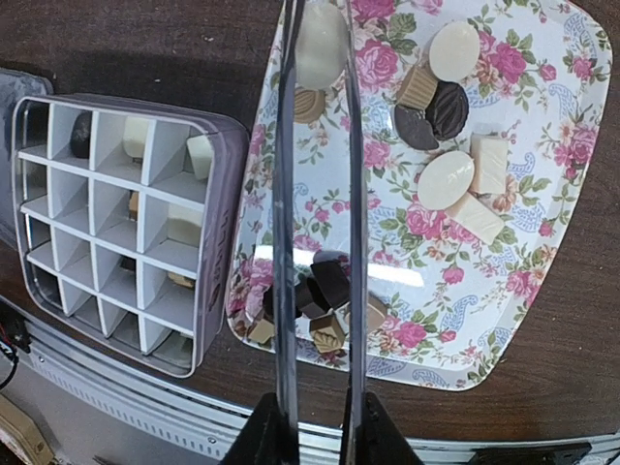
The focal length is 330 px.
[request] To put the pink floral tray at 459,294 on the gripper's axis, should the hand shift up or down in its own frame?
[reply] down
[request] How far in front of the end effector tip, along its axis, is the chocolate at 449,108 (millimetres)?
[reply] 115
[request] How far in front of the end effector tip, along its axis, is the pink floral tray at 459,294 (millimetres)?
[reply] 119
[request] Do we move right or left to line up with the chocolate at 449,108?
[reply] right
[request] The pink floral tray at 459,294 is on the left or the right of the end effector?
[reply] right
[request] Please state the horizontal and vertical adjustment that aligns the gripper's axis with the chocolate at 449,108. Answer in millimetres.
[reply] right 73 and up 82
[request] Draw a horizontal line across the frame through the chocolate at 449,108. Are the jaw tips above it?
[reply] no
